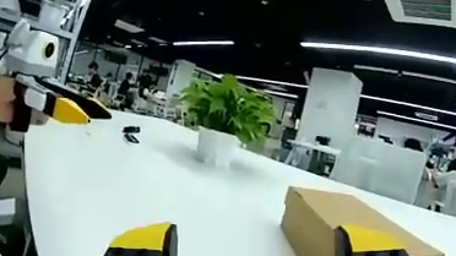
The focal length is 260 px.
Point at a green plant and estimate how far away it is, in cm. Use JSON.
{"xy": [222, 105], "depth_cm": 86.4}
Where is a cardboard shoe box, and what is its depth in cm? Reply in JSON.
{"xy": [315, 213], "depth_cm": 36.0}
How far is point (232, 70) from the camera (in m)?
5.61
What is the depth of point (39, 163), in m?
0.42
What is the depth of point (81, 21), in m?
1.75
